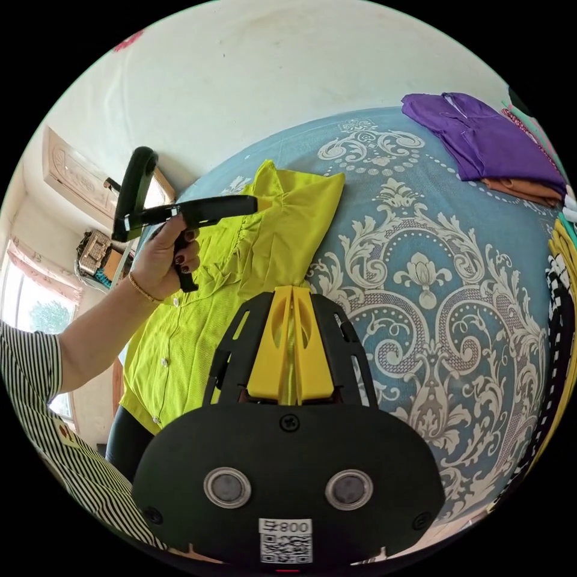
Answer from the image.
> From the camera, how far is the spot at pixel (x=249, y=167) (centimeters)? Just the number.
57.0
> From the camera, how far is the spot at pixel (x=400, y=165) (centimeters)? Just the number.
25.8
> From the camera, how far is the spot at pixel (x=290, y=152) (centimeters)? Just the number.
47.6
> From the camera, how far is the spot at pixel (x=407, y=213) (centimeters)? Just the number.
22.0
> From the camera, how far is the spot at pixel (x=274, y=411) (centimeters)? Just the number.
4.8
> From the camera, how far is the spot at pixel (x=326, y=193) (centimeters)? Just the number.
28.6
